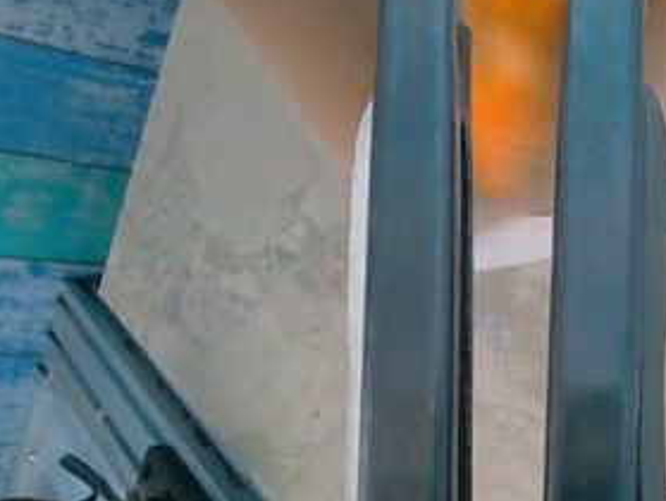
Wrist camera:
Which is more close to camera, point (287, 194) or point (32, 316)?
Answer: Point (287, 194).
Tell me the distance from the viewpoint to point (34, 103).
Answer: The camera is 709 millimetres from point (34, 103).
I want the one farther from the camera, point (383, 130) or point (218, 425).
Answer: Point (218, 425), I'd say.
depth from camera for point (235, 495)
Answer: Approximately 529 millimetres.
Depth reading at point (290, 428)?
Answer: Roughly 494 millimetres from the viewpoint.
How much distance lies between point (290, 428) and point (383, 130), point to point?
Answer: approx 425 millimetres
